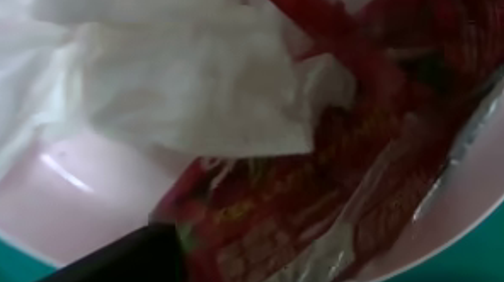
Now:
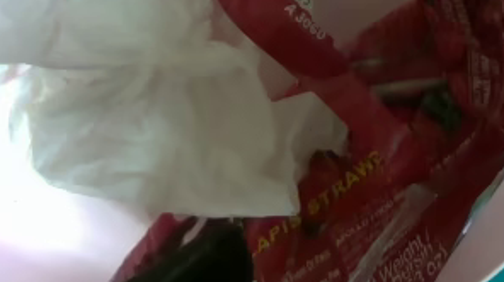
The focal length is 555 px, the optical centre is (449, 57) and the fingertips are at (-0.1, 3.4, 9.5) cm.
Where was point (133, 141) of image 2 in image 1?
[172, 94]
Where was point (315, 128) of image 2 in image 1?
[329, 83]
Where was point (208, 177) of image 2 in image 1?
[236, 123]
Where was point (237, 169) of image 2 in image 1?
[262, 114]
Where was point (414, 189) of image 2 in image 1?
[409, 117]
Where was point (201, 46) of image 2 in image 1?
[233, 10]
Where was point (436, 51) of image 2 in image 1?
[432, 17]
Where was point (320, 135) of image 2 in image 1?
[333, 90]
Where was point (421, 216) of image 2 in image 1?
[417, 151]
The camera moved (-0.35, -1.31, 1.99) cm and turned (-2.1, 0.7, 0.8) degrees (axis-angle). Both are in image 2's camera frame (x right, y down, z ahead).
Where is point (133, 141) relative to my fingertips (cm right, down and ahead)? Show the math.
In image 1: (172, 94)
Lens distortion: small
Corrected for the turn = (172, 94) rotated by (2.1, -0.7, -0.8) degrees = (164, 78)
Shift in y = 78 - 141 = -63 px
Pixels from centre = 78 - 57 = 21 px
Depth = (focal length · move down - pixels from centre · move ahead) / shift = (555 · (-1.31) - 21 · 1.99) / (-63) = (-727.05 - 41.79) / (-63) = -768.84 / (-63) = 12.2 cm
Right of the camera = (x - centre x) · depth / focal length = (133 - 449) · 12.2 / 555 = -6.9 cm
Down from the camera = (y - centre y) · depth / focal length = (141 - 57) · 12.2 / 555 = 1.8 cm
Offset = (right, down, depth) - fingertips = (-6.9, 1.8, 12.2) - (-0.1, 3.4, 9.5) = (-6.8, -1.6, 2.7) cm
Is that point where the fingertips would close? no
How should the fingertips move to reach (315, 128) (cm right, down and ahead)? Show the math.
In image 1: (329, 83)
Lens distortion: small
Corrected for the turn = (329, 83) rotated by (2.1, -0.7, -0.8) degrees = (322, 64)
Shift in y = 64 - 128 = -64 px
Pixels from centre = 64 - 57 = 7 px
Depth = (focal length · move down - pixels from centre · move ahead) / shift = (555 · (-1.31) - 7 · 1.99) / (-64) = (-727.05 - 13.93) / (-64) = -740.98 / (-64) = 11.6 cm
Right of the camera = (x - centre x) · depth / focal length = (315 - 449) · 11.6 / 555 = -2.8 cm
Down from the camera = (y - centre y) · depth / focal length = (128 - 57) · 11.6 / 555 = 1.5 cm
Offset = (right, down, depth) - fingertips = (-2.8, 1.5, 11.6) - (-0.1, 3.4, 9.5) = (-2.7, -1.9, 2.1) cm
Is that point where the fingertips would close? no
